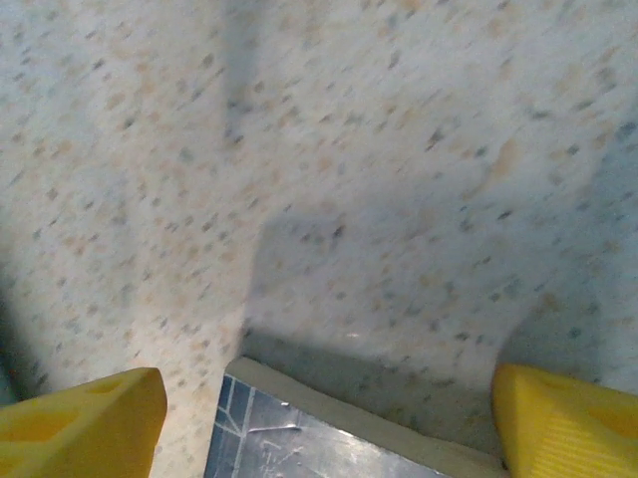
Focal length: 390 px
(1) Checking: how far is the spot at [243, 236] from my camera right now?
A. 65 millimeters
B. 98 millimeters
Solution: B.
(2) I want to know how far the spot at [586, 301] is from the camera.
A. 120 millimeters
B. 58 millimeters
C. 83 millimeters
Solution: C.
(3) Work out which of the spot at [437, 88] and the spot at [65, 265] is closer to the camera.
A. the spot at [437, 88]
B. the spot at [65, 265]
Solution: A.
(4) How long would a straight line from the spot at [243, 236] to the spot at [586, 301] be?
A. 79 millimeters
B. 155 millimeters
C. 41 millimeters
D. 302 millimeters
Solution: A.
(5) what is distance of the spot at [453, 416] to the camera
A. 96 millimeters
B. 413 millimeters
C. 199 millimeters
D. 854 millimeters
Solution: A.
